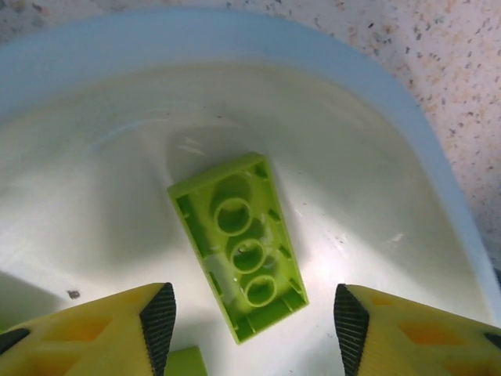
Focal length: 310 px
the lime green brick at (227, 207) width estimate = 32 millimeters
